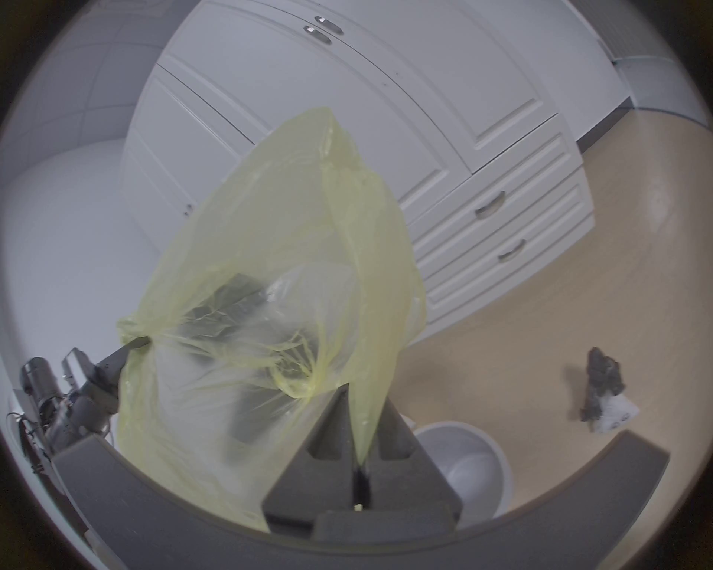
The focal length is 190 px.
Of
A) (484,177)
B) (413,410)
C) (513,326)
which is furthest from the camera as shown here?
(413,410)

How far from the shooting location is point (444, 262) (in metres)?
0.589

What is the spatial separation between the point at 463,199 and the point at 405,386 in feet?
2.220

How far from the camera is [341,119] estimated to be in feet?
1.372

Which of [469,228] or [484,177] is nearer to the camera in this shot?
[484,177]

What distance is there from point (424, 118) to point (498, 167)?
242mm

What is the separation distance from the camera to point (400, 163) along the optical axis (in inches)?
18.19

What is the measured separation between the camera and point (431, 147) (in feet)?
1.392

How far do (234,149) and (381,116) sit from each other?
0.468 metres

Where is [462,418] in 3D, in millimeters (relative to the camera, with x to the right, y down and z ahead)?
(305, 379, 443)

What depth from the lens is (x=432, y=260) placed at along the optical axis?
59.0cm

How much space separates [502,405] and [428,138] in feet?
2.402

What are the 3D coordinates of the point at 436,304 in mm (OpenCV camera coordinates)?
(296, 69, 681)

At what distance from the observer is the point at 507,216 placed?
18.54 inches

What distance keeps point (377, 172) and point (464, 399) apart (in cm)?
70.5

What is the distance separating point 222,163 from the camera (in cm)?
50.4

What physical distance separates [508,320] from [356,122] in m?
0.765

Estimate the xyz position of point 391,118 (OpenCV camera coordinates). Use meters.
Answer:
(0.093, -0.434, 0.401)

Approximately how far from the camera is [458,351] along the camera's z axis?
62.2cm

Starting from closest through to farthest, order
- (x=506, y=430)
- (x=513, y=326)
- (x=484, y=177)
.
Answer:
(x=506, y=430) → (x=484, y=177) → (x=513, y=326)

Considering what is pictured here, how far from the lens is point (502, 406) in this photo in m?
0.381

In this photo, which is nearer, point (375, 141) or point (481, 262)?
point (375, 141)

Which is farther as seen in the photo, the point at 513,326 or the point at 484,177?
the point at 513,326
